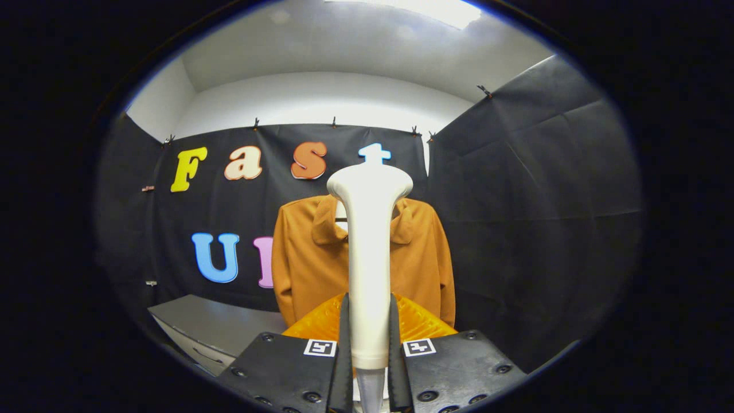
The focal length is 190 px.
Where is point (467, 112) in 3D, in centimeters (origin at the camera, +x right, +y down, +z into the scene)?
(56.2, -67.1, 82.4)

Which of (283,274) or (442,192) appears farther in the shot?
(442,192)

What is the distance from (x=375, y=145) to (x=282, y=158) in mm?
574

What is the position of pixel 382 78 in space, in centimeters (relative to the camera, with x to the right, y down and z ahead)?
(11.2, -146.2, 132.0)

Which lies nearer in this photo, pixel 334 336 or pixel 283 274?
pixel 334 336

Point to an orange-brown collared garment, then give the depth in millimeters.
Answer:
[303,258], 392 millimeters

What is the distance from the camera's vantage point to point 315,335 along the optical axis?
0.237 ft

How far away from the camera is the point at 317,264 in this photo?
0.392 m

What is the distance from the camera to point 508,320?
0.474m

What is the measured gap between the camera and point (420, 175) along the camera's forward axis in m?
1.203

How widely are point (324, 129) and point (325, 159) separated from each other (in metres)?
0.244

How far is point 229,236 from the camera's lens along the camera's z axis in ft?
2.548

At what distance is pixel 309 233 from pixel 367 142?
0.920m

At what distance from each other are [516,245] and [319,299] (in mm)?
709

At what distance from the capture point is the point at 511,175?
597 mm

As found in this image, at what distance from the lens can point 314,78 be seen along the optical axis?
1.106 metres

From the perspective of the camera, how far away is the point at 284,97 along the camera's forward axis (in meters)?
0.995

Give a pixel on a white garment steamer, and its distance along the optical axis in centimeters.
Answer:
[369, 258], 12.7 centimeters

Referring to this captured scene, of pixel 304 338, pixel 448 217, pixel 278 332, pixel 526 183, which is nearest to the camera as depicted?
pixel 304 338
